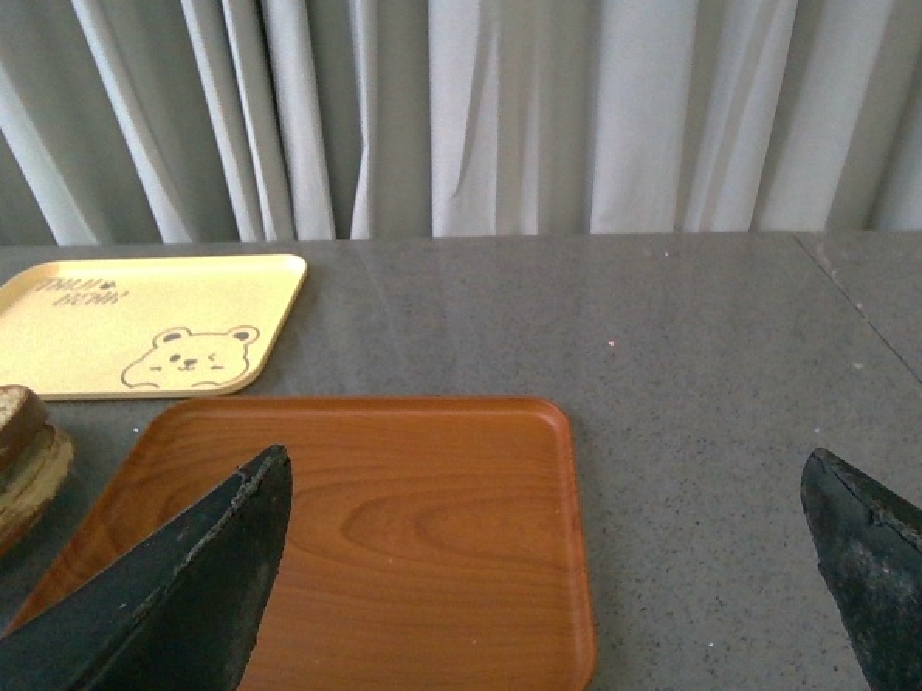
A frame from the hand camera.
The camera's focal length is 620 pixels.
From the gripper's perspective, how far above or below its aim is the plate at x=431, y=574 (m)? Format: JSON Count down as positive. -> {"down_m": 0.227}
is the plate at x=431, y=574 left of the jaws
Format: JSON -> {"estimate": true}
how far do I still have to push forward to be even with the plate at x=431, y=574
Use m. Format: JSON -> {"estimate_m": 0.157}
